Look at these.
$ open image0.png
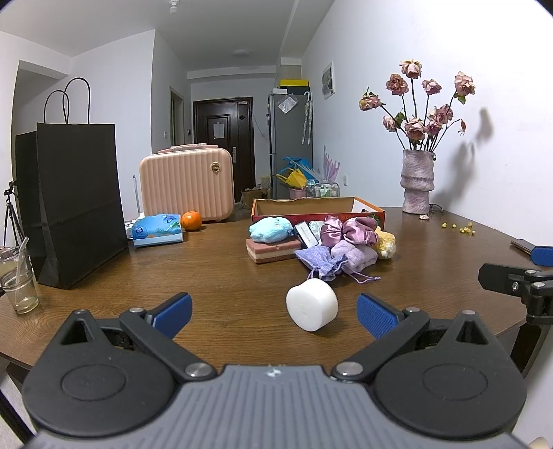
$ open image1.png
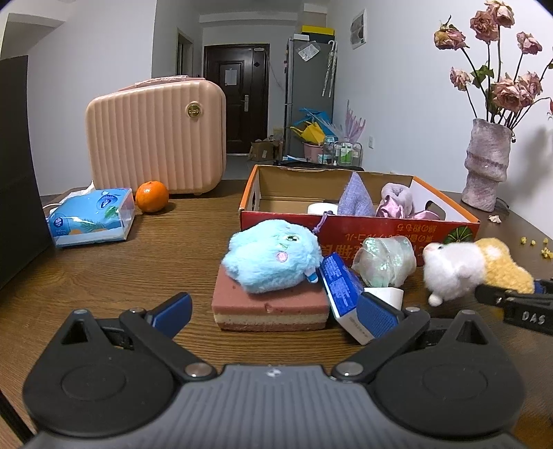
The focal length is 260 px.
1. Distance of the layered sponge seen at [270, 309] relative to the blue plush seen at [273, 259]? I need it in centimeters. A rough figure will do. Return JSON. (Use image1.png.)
{"estimate_cm": 4}
